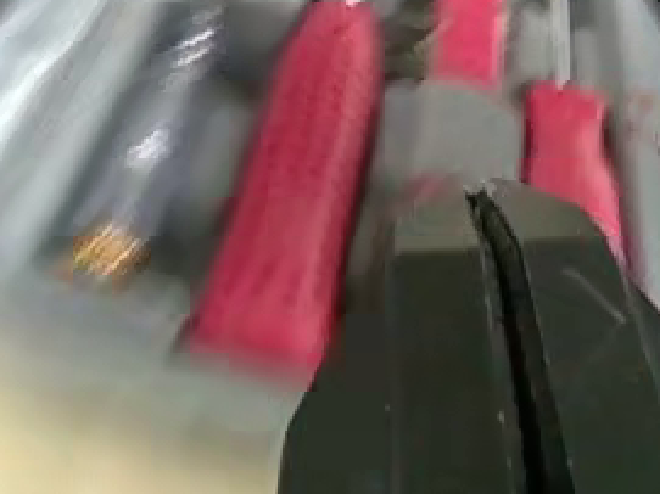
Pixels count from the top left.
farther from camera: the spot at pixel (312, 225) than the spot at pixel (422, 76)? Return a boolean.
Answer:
False
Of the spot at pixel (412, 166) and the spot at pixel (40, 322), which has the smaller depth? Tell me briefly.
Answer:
Looks like the spot at pixel (40, 322).
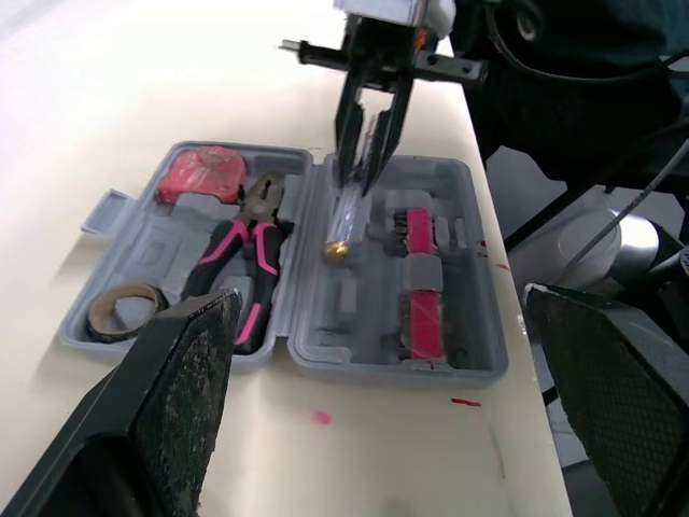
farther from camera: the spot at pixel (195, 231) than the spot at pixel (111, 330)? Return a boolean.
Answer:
True
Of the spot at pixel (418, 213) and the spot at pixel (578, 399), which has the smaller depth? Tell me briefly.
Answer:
Looks like the spot at pixel (578, 399).
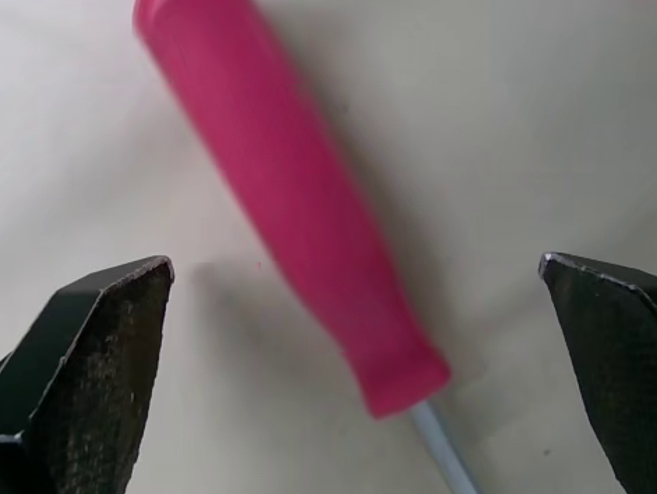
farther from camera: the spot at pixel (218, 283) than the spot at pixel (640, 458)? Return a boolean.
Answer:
True
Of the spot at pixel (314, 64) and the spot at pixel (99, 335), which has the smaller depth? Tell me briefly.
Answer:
Looks like the spot at pixel (99, 335).
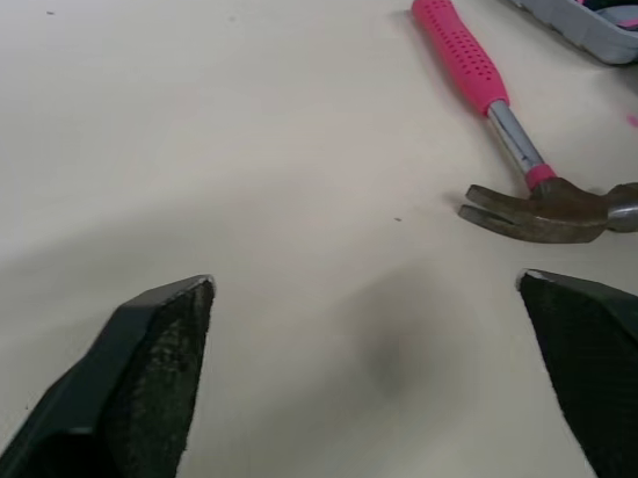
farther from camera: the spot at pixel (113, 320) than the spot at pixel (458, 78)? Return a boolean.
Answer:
False
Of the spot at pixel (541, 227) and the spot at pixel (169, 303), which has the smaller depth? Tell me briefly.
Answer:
Looks like the spot at pixel (169, 303).
